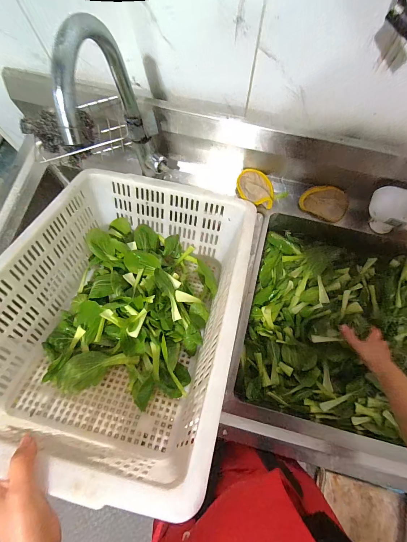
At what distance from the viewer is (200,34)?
43.0 centimetres

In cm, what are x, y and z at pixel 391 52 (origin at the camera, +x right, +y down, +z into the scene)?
(27.9, -32.6, 39.6)

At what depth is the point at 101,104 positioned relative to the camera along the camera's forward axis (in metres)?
0.522

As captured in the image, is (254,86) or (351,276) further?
(351,276)

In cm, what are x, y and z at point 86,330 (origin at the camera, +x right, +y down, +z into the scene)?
(-22.4, 11.4, 51.3)

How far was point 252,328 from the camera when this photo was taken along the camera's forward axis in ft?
2.132

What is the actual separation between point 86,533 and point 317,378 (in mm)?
741

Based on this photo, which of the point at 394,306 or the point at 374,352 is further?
the point at 394,306

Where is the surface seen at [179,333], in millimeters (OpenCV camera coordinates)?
(-51, 132, 557)

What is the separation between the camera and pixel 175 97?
549 mm

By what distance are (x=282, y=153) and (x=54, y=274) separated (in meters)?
0.541

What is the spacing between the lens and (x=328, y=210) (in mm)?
604

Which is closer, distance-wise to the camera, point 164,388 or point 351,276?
point 164,388

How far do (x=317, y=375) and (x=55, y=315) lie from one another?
0.587 metres

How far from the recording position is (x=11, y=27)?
0.493 m

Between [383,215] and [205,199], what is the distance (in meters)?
0.367

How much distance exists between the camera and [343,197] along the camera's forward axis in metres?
0.601

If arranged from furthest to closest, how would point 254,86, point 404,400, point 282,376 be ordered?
point 282,376 > point 254,86 > point 404,400

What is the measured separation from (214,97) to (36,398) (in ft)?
2.193

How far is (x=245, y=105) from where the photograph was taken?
53.4 cm

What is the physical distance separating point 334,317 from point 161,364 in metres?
0.431

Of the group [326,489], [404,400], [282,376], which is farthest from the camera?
[326,489]

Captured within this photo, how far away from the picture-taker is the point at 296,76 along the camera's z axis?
0.460 metres
